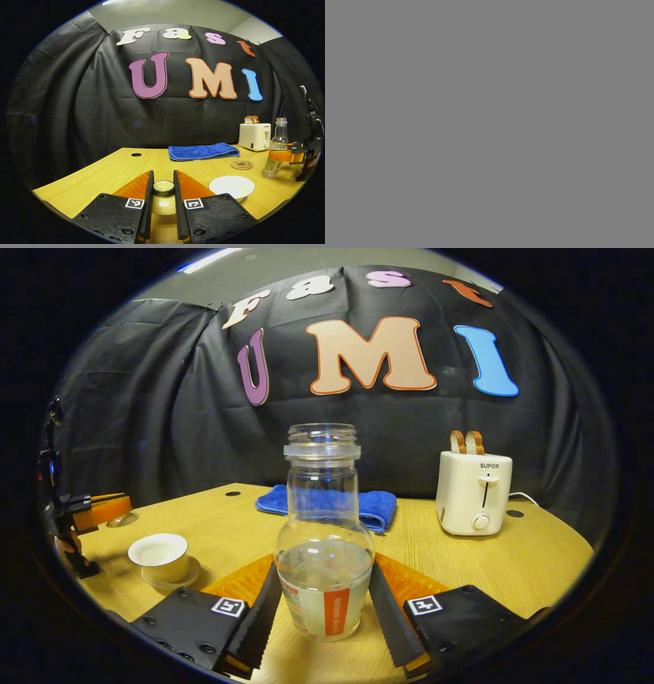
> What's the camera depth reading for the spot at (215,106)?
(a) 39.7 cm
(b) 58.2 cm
b
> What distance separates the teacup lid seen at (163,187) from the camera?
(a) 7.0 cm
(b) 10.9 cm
b
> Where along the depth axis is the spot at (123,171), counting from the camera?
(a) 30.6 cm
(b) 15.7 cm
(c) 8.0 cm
a
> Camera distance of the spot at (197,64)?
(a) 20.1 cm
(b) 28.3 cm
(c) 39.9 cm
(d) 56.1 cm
d
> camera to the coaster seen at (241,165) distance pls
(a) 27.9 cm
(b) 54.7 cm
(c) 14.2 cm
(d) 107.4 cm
a
